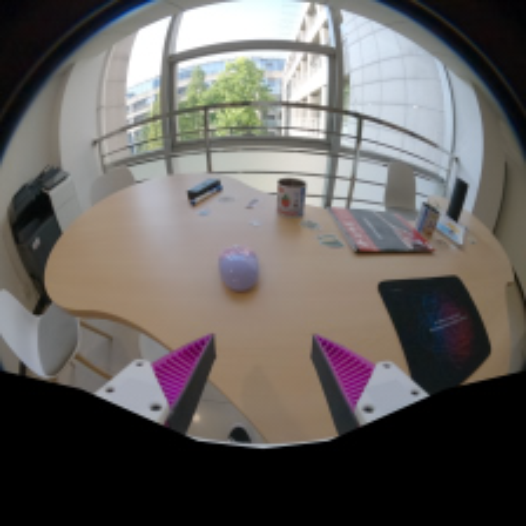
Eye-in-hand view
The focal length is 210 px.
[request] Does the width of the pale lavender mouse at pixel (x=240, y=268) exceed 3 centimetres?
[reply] yes
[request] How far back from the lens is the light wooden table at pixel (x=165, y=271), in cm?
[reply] around 35.2 centimetres
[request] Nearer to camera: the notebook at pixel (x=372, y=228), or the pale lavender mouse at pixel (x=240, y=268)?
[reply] the pale lavender mouse
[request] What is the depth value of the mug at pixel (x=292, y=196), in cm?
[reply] around 47.0 centimetres
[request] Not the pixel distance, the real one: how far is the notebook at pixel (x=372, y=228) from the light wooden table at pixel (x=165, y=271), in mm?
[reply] around 486 millimetres
